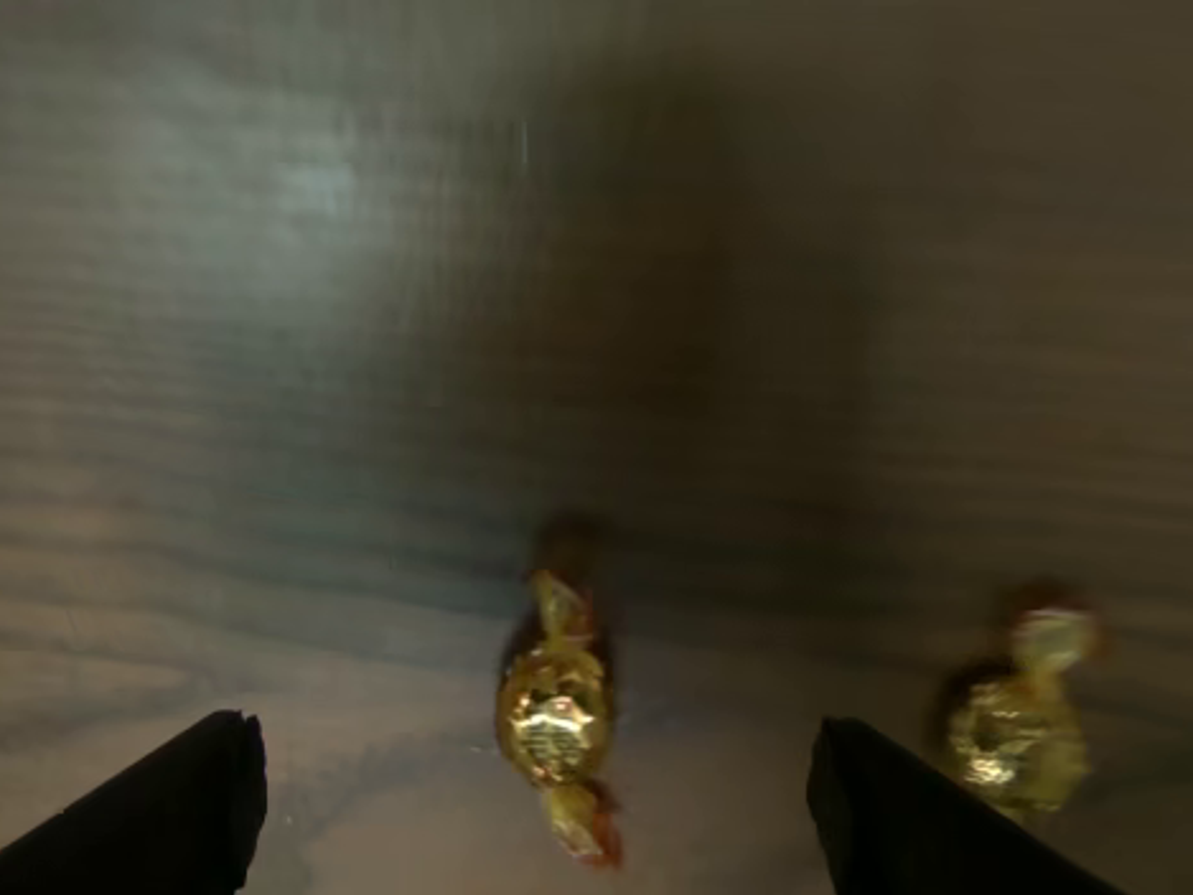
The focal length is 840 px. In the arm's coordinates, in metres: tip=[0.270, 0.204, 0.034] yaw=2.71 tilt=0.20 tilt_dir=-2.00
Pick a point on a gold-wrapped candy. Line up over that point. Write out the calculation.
Gold-wrapped candy: pixel (553, 705)
Going straight down, the gripper lands at: (553, 571)
Error right in the image ≈ 0.001 m
Error up in the image ≈ -0.018 m
Image right, in the arm's axes = (cos(yaw), sin(yaw)) = (cos(2.71), sin(2.71)) = (-0.908, 0.418)
Image up, in the arm's axes = (-sin(yaw), cos(yaw)) = (-0.418, -0.908)
Move = error right × image right + error up × image up = 0.001 × (-0.908, 0.418) + (-0.018) × (-0.418, -0.908) = (0.007, 0.017) m
New position = tip + move = (0.270, 0.204) + (0.007, 0.017) = (0.277, 0.221) m
Length of the move = √(0.007² + 0.017²) = 0.018 m
Already lined up (within 0.02 m)? 0.018 < 0.02, so yes
